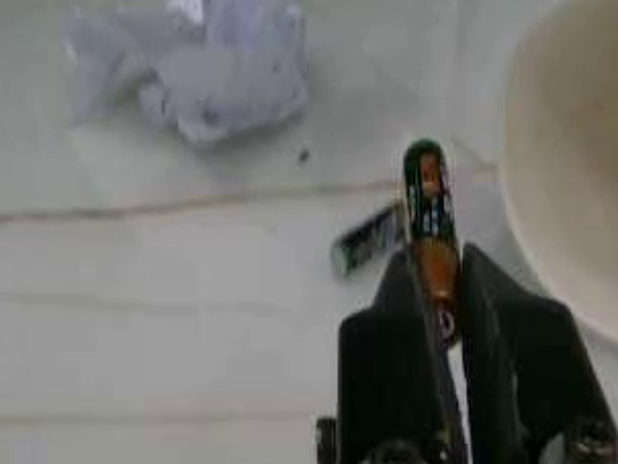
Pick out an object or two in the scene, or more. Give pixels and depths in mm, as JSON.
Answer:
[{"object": "small green-and-orange battery", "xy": [428, 207], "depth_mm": 160}]

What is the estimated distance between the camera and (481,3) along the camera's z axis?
42.1 cm

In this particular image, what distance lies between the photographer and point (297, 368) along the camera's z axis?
20.9 centimetres

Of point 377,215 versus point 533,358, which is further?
point 377,215

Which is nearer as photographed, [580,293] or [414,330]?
[414,330]

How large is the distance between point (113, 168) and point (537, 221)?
207 mm

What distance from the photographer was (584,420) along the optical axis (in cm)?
8.8

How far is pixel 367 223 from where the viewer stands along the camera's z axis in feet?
0.81

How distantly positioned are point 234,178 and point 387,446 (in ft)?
0.74

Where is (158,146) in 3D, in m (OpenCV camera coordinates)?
(-0.074, -0.031, 0.339)

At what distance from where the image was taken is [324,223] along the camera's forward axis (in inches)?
10.53

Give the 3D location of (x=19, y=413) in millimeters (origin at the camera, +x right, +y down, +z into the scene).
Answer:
(-91, 43, 216)

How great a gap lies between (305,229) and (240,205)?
0.119ft

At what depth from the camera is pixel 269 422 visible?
19.6 centimetres

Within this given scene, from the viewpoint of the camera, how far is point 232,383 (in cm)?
21.0

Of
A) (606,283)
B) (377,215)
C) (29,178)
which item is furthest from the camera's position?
(29,178)

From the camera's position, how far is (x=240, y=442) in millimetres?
191

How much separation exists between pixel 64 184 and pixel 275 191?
105 mm
